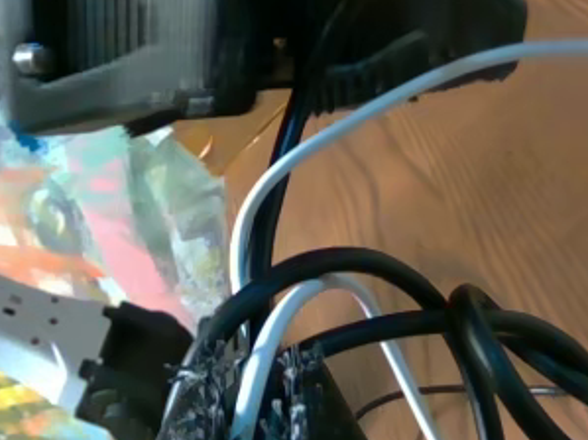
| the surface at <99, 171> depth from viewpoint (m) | 1.028 |
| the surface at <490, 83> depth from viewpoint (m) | 0.609 |
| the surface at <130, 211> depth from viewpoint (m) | 1.073 |
